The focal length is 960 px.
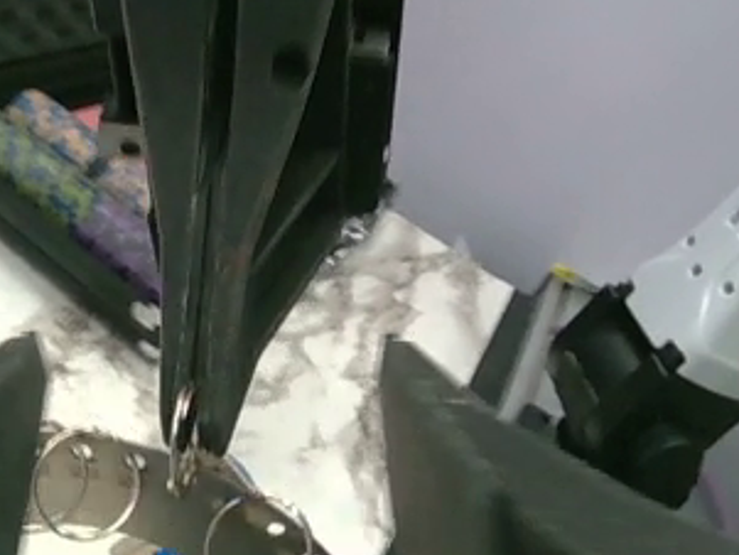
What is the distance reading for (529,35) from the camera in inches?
29.55

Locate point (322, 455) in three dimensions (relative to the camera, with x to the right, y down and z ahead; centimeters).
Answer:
(-2.6, 9.7, 52.8)

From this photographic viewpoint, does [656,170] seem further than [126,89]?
Yes

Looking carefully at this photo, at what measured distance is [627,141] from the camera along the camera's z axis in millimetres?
765

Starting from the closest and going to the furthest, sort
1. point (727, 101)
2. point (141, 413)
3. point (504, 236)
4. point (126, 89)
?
point (126, 89) < point (141, 413) < point (727, 101) < point (504, 236)

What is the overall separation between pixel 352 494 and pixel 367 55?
0.34m

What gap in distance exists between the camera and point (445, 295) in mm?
723

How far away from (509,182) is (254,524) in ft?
2.08

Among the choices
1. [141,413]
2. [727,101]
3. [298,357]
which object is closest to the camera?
[141,413]

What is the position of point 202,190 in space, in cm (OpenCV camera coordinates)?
(-3.5, -1.8, 19.8)

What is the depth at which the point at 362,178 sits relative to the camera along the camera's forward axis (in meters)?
0.25

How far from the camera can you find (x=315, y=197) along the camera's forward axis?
241 mm

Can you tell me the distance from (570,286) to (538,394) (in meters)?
0.18

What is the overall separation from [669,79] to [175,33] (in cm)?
60.9

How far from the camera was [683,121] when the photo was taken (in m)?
0.74

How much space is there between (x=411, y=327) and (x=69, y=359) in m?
0.26

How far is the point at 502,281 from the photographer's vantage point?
846 mm

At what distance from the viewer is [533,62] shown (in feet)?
2.49

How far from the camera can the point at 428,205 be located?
33.12 inches

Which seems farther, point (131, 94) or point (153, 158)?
point (131, 94)

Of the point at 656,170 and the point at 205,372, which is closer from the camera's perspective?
the point at 205,372

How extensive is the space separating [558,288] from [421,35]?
0.24 meters

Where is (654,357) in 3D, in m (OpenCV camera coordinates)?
(0.129, 0.036, 0.461)
